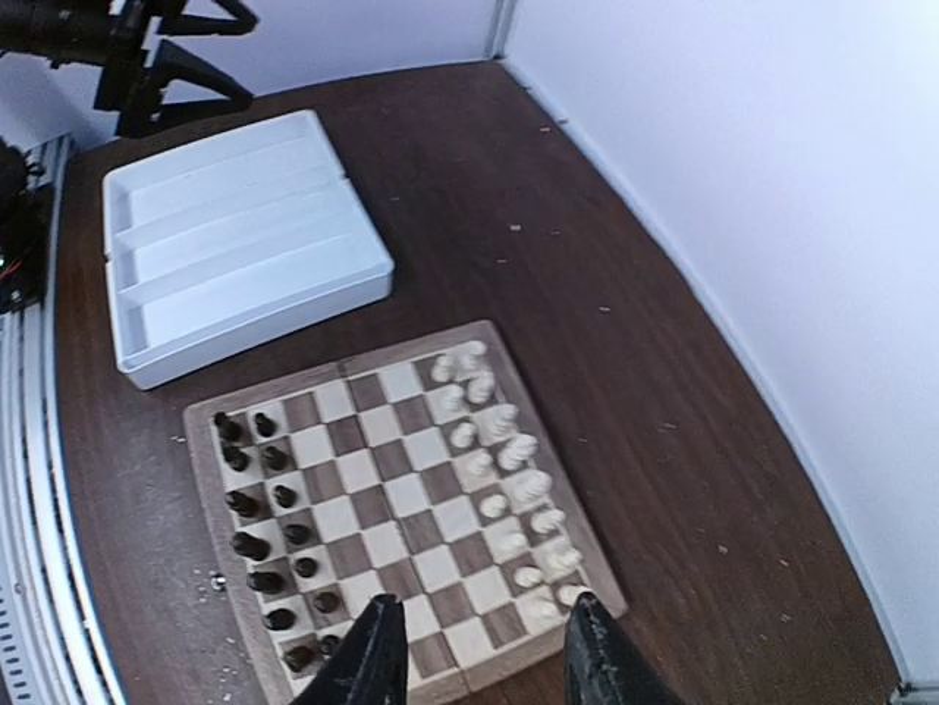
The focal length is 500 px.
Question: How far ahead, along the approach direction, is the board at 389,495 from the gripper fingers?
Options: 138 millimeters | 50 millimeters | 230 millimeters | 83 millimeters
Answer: 230 millimeters

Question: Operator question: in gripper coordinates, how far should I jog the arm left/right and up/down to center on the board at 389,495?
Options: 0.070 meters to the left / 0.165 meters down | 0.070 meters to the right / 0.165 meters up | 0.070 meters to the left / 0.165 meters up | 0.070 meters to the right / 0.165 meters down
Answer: 0.070 meters to the left / 0.165 meters down

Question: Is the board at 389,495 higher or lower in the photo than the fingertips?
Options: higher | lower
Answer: higher

